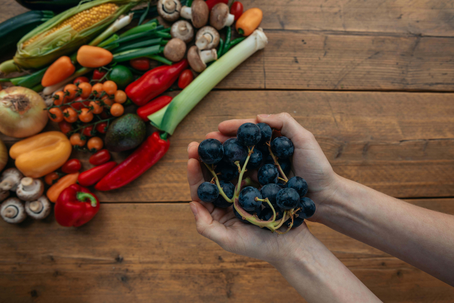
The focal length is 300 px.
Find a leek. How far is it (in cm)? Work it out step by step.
Location: (206, 82)
Endpoints: (155, 126), (264, 33)
Size in pixels = √((264 - 155)² + (126 - 33)²) = 143 px
Real size ≈ 24.4 cm
Depth = focal length × real size / size in pixels = 300 × 24.4 / 143 = 51.2 cm
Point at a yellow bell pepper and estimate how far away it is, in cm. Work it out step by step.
Location: (41, 153)
Endpoints: (14, 162), (70, 144)
Size in pixels = √((70 - 14)² + (162 - 144)²) = 59 px
Real size ≈ 9.6 cm
Depth = focal length × real size / size in pixels = 300 × 9.6 / 59 = 48.8 cm
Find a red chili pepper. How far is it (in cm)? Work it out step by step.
Location: (135, 163)
Endpoints: (98, 190), (168, 140)
Size in pixels = √((168 - 98)² + (190 - 140)²) = 86 px
Real size ≈ 14.4 cm
Depth = focal length × real size / size in pixels = 300 × 14.4 / 86 = 50.2 cm
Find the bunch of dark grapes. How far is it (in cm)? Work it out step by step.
Location: (268, 175)
Endpoints: (207, 139), (307, 218)
Size in pixels = √((307 - 207)² + (218 - 139)²) = 127 px
Real size ≈ 14.4 cm
Depth = focal length × real size / size in pixels = 300 × 14.4 / 127 = 34.0 cm
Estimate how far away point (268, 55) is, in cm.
53.6
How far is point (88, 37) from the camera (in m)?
0.50
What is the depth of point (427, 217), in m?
0.39
